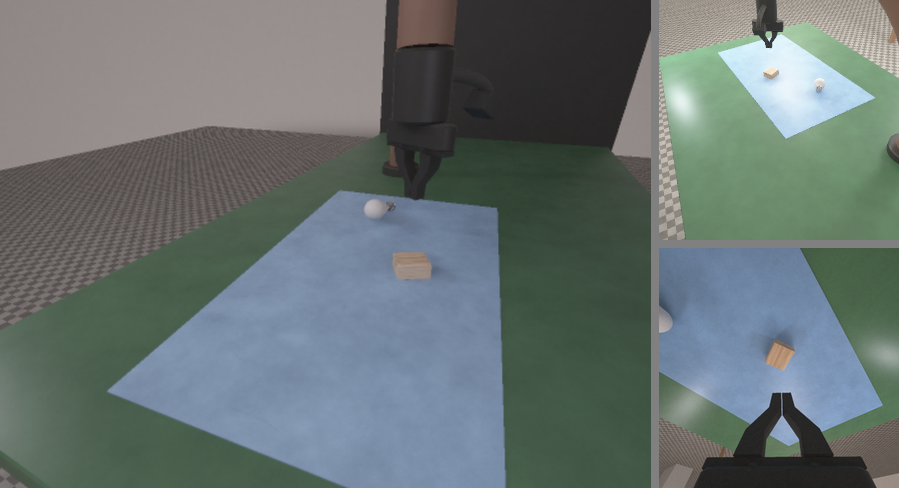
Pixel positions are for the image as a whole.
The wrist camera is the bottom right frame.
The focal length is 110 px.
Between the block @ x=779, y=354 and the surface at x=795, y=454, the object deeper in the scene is the surface at x=795, y=454.
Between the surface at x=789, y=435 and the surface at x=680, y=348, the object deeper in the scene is the surface at x=789, y=435.
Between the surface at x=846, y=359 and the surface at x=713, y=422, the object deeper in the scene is the surface at x=713, y=422.
